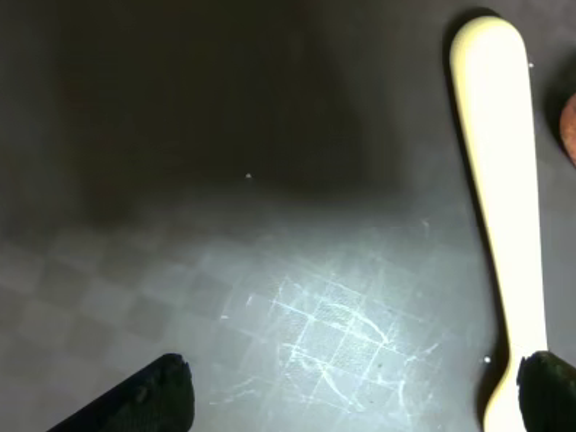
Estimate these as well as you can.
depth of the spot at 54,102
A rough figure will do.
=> ~130 mm
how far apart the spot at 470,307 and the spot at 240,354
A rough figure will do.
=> ~75 mm
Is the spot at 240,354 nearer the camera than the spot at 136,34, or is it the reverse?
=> The spot at 136,34
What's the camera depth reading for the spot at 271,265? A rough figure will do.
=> ~143 mm
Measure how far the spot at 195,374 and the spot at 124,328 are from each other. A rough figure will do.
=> ~25 mm
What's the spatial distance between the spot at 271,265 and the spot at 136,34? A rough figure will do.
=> ~72 mm
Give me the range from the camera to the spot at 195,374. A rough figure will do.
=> ~149 mm
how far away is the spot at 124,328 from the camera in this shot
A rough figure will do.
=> ~145 mm
